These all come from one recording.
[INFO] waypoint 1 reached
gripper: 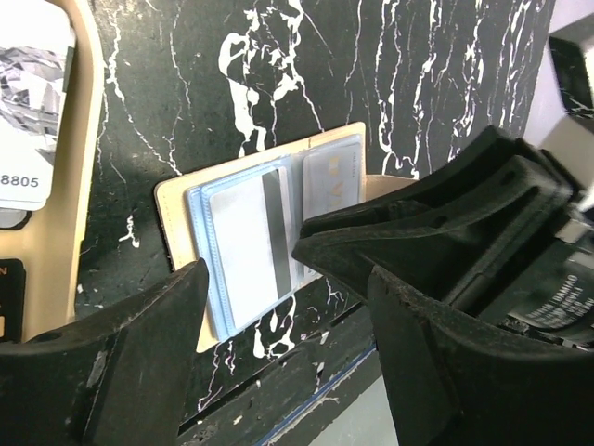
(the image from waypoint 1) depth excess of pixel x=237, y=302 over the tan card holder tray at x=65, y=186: 3.9 inches
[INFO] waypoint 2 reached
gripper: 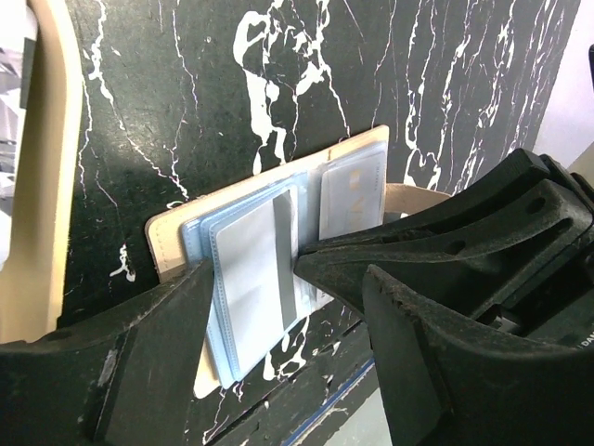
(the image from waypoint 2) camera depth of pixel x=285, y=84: 6.2 inches
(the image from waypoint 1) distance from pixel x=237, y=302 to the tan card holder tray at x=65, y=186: 4.8 inches
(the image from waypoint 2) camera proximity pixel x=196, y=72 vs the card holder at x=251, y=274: Pixel x=196, y=72
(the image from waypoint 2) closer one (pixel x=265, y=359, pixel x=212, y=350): Pixel x=212, y=350
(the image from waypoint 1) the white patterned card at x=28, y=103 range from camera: 3.8 inches
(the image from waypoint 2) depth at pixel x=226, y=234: 6.0 inches
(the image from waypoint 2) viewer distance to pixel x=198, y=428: 7.8 inches
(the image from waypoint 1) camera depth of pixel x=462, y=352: 2.6 inches
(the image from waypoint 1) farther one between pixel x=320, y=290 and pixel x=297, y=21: Pixel x=320, y=290
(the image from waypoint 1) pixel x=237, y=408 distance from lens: 10.2 inches
